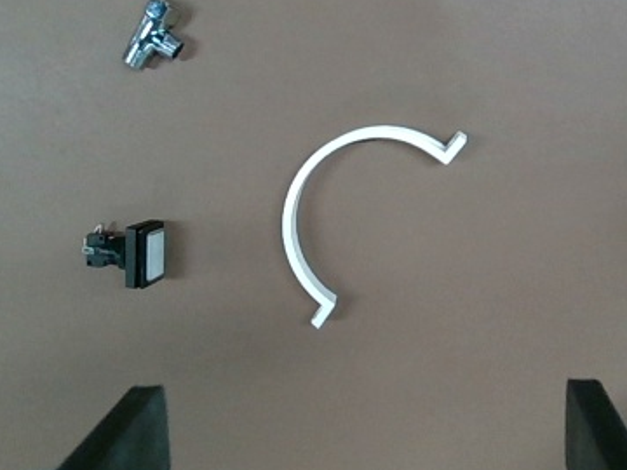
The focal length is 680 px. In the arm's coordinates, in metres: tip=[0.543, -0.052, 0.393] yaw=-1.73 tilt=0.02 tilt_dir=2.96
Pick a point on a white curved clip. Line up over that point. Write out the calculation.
White curved clip: pixel (444, 152)
Going straight down, the gripper lands at: (401, 166)
Error right in the picture ~ 0.035 m
Error up in the picture ~ 0.013 m
Picture right, in the arm's axes = (cos(yaw), sin(yaw)) = (cos(-1.73), sin(-1.73)) = (-0.159, -0.987)
Picture up, in the arm's axes = (-sin(yaw), cos(yaw)) = (0.987, -0.159)
Move = error right * picture right + error up * picture up = 0.035 * (-0.159, -0.987) + 0.013 * (0.987, -0.159) = (0.007, -0.037) m
Goal = tip + move = (0.543, -0.052) + (0.007, -0.037) = (0.550, -0.089) m
Length of the move = sqrt(0.007**2 + (-0.037)**2) = 0.038 m
Lined up before moving (within 0.02 m)? 0.038 >= 0.02, so no
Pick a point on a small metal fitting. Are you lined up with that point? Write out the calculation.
Small metal fitting: pixel (150, 39)
Going straight down, the gripper lands at: (401, 166)
Error right in the picture ~ -0.197 m
Error up in the picture ~ 0.107 m
Picture right, in the arm's axes = (cos(yaw), sin(yaw)) = (cos(-1.73), sin(-1.73)) = (-0.159, -0.987)
Picture up, in the arm's axes = (-sin(yaw), cos(yaw)) = (0.987, -0.159)
Move = error right * picture right + error up * picture up = -0.197 * (-0.159, -0.987) + 0.107 * (0.987, -0.159) = (0.137, 0.177) m
Goal = tip + move = (0.543, -0.052) + (0.137, 0.177) = (0.680, 0.125) m
Length of the move = sqrt(0.137**2 + 0.177**2) = 0.224 m
Lined up (within 0.02 m)? 0.224 >= 0.02, so no
